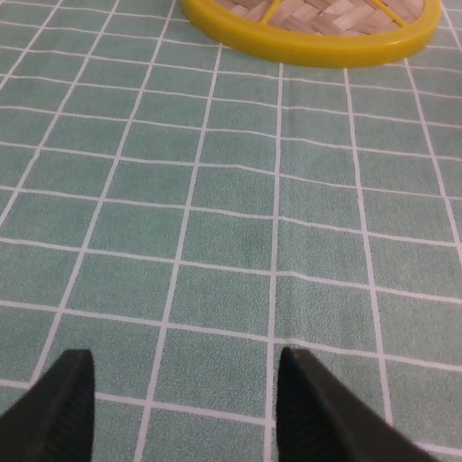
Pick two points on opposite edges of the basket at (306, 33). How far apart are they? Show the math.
True span ≈ 17.5 cm
Opposite edges: (206, 33), (433, 33)
Span in the image = 433 - 206 = 227 px
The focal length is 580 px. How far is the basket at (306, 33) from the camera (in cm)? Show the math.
Depth = focal length * true span / span in the image = 580 * 17.5 / 227 = 44.7 cm
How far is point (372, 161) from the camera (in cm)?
35.4
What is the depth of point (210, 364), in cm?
24.8
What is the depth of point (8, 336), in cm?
25.6
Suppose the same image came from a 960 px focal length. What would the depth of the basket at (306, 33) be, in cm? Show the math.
Depth = focal length * true span / span in the image = 960 * 17.5 / 227 = 74.0 cm
